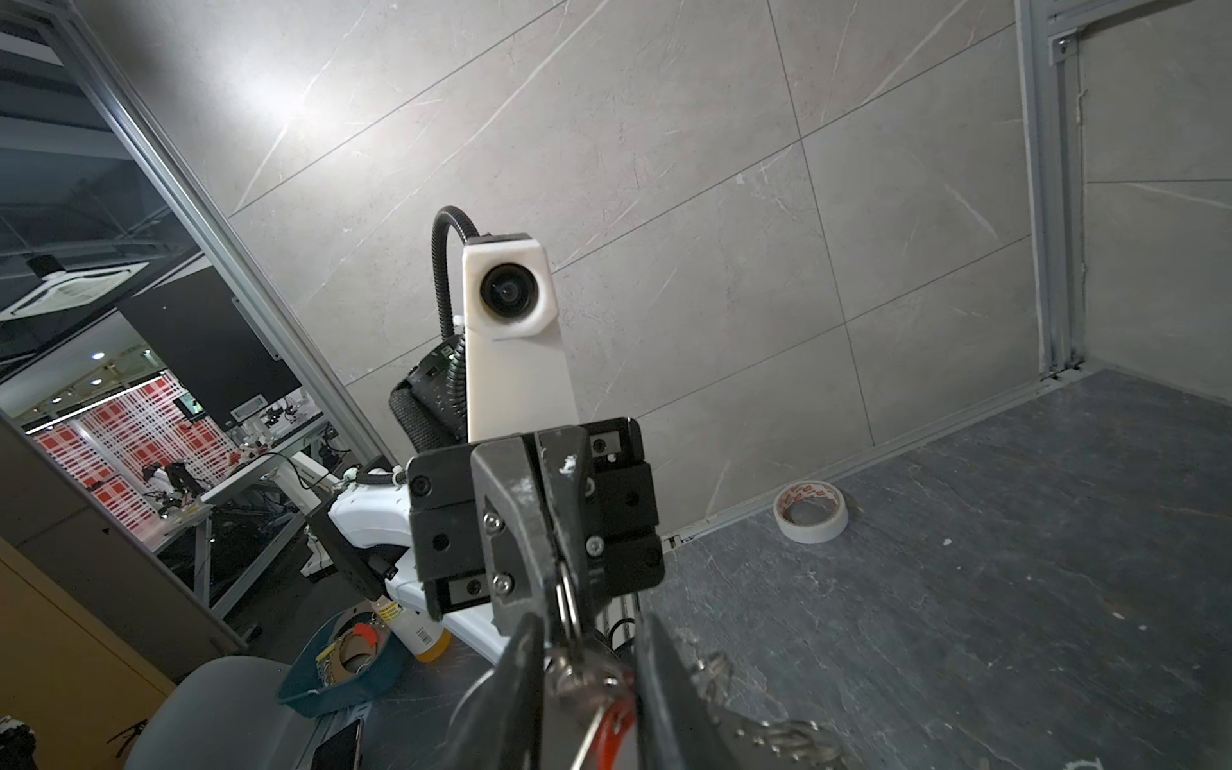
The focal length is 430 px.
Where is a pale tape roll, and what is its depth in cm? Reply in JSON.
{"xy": [806, 533], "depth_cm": 57.5}
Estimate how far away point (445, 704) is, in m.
0.629
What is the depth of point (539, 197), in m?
0.585
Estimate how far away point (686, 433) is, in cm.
71.1
